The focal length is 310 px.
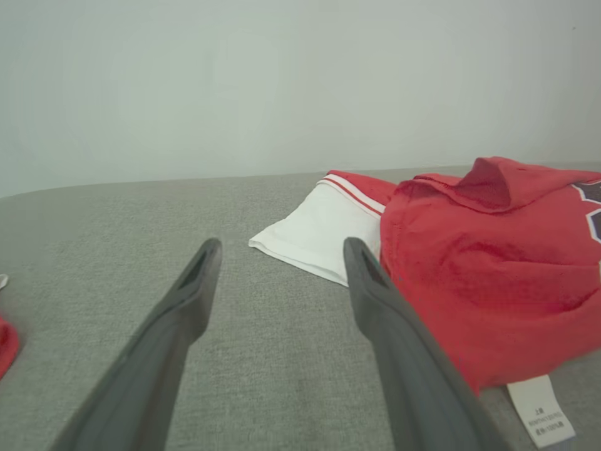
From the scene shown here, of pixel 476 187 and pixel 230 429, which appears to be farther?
pixel 476 187

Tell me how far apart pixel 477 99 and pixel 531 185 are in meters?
0.435

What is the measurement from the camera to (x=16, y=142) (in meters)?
0.456

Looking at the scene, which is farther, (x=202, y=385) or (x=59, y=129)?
(x=59, y=129)

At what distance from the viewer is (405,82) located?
21.72 inches

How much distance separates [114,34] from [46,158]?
237mm

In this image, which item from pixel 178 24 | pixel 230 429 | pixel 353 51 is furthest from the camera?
pixel 353 51

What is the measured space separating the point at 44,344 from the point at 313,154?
0.496 metres

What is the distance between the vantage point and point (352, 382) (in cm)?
17.3

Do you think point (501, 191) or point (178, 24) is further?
point (178, 24)

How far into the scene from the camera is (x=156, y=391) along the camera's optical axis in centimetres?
6.0

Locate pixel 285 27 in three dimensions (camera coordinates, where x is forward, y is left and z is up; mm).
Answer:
(471, 24, 305)

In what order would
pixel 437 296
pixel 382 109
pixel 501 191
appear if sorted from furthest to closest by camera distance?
pixel 382 109, pixel 501 191, pixel 437 296

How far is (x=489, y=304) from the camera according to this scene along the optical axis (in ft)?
0.673

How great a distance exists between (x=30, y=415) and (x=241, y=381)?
11.8cm

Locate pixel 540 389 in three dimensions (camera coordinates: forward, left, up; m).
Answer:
(0.175, -0.141, -0.097)

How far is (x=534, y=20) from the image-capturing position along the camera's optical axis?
0.539 meters

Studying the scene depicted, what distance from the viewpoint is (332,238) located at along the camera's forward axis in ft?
0.890

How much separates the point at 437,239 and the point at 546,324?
0.081 metres

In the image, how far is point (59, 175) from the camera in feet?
1.630

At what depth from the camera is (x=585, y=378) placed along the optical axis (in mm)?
184

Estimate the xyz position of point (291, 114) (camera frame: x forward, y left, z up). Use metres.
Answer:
(0.538, 0.016, 0.195)

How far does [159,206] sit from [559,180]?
376mm
